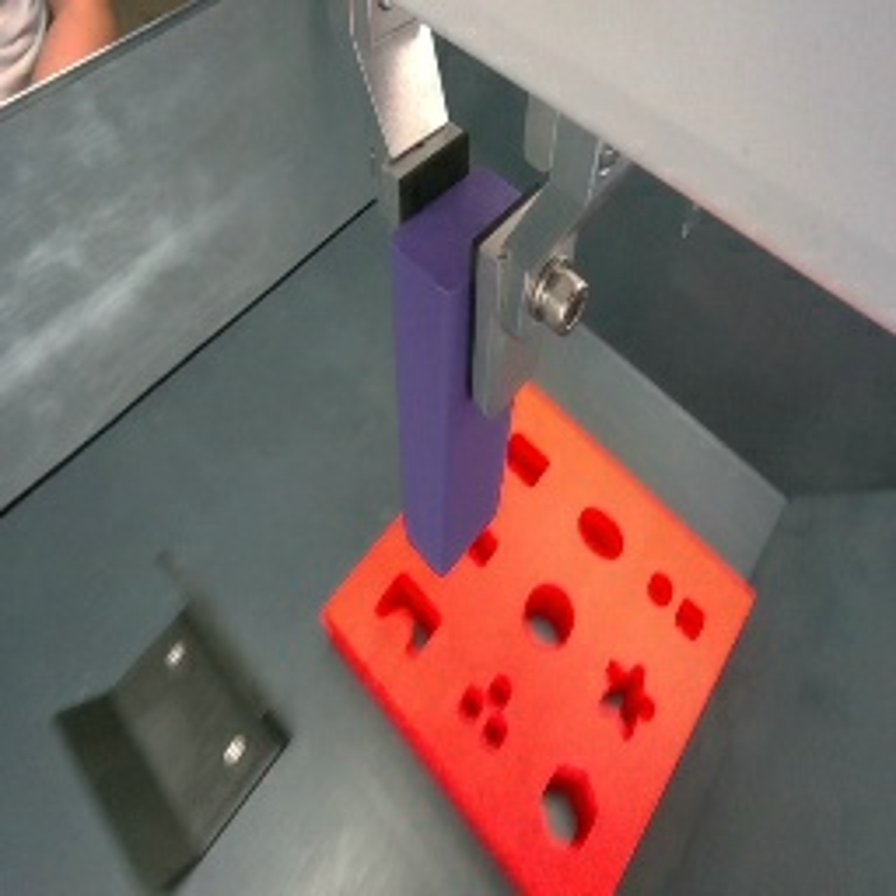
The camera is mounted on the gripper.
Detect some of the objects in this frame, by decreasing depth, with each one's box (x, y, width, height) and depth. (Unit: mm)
- black metal bracket: [56, 609, 231, 280]; 393 mm
- red shape sorting board: [322, 388, 430, 508]; 380 mm

